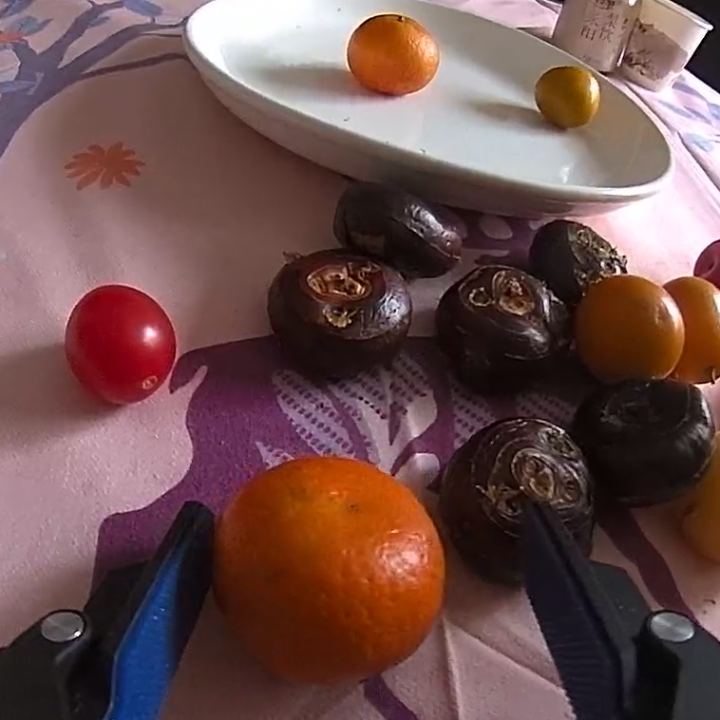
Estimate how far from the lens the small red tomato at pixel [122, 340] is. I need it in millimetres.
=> ~130 mm
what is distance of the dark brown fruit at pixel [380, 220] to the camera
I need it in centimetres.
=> ~16.8 cm
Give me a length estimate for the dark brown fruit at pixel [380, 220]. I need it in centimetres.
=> ~4.1 cm
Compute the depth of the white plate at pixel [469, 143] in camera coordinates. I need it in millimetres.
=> ~264 mm
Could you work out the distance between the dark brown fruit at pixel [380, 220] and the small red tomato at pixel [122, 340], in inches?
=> ~3.2 in
